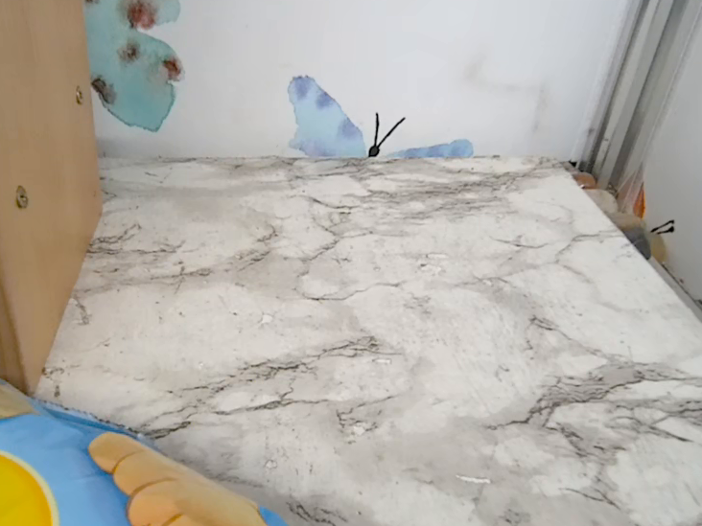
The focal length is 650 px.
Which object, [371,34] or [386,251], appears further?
[371,34]

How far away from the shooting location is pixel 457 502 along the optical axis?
23.2 centimetres

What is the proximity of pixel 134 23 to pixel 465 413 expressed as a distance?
0.296 m

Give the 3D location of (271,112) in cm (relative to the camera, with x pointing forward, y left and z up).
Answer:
(44.2, 5.4, 9.0)

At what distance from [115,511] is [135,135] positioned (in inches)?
13.09

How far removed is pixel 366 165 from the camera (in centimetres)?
45.2

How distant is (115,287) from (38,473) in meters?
0.177

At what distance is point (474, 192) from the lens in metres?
0.437

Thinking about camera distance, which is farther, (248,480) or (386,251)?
(386,251)

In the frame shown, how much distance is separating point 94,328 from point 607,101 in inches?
15.04

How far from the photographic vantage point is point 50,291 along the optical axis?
0.882 ft

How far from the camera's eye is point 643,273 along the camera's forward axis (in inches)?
14.99

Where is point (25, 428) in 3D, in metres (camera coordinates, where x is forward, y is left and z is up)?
(0.158, 0.085, -0.041)

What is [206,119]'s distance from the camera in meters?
0.435

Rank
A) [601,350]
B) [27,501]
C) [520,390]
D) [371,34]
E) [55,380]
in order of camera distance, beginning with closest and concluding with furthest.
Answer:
[27,501] → [55,380] → [520,390] → [601,350] → [371,34]

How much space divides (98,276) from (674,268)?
37.9 cm

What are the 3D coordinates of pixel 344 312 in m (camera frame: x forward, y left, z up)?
(0.317, 0.004, -0.024)

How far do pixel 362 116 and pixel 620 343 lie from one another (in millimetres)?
222

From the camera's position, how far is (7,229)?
21.8 cm

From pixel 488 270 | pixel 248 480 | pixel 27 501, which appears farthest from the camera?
pixel 488 270

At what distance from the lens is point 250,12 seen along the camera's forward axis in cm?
41.5

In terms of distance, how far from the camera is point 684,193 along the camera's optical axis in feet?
1.521

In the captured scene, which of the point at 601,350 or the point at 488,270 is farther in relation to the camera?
the point at 488,270
